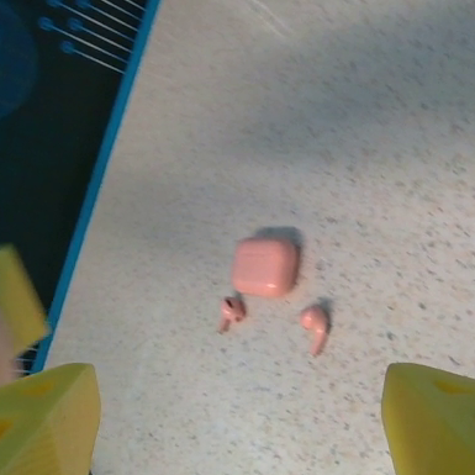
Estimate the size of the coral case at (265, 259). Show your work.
Physical size ≈ 4.2 cm
Endpoints: (265, 238), (265, 296)
Apparent size = 296 - 238 = 58 px
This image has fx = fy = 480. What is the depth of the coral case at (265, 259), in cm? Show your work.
Depth = focal length * physical size / apparent size = 480 * 4.2 / 58 = 34.8 cm
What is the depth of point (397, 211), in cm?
29.9
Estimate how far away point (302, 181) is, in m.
0.373
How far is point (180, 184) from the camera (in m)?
0.523
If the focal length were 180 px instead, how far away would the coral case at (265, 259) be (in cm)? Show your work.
Depth = focal length * physical size / apparent size = 180 * 4.2 / 58 = 13.0 cm
